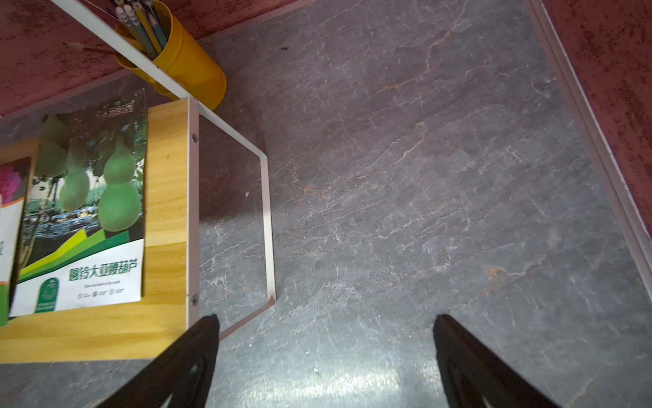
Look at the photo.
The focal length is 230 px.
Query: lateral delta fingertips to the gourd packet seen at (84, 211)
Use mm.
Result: Left by 210 millimetres.
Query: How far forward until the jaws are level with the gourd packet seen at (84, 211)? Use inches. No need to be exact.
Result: 4 inches.
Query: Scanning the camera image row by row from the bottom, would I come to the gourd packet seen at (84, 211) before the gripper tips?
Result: No.
